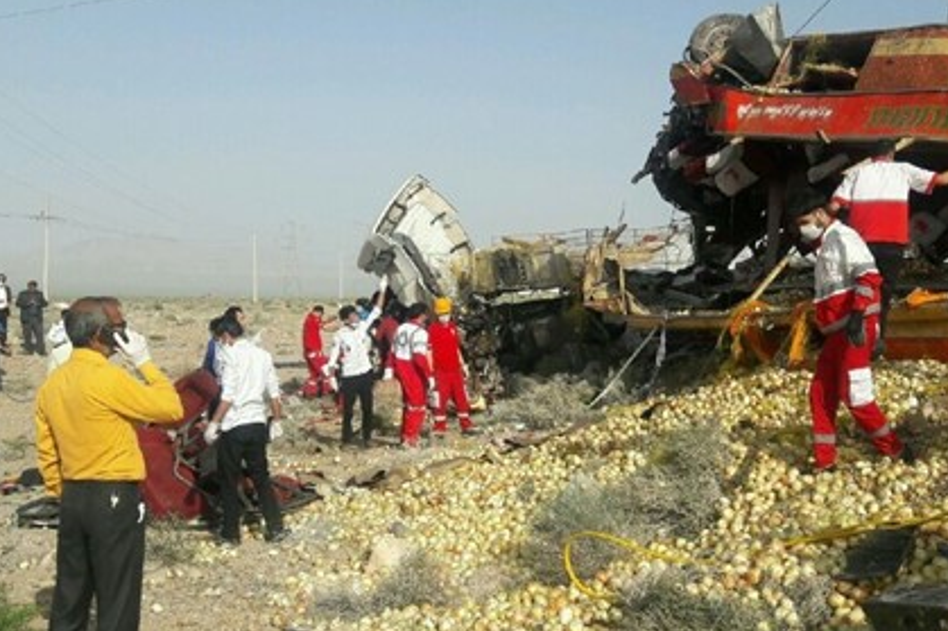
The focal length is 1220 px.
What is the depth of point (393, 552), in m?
8.453
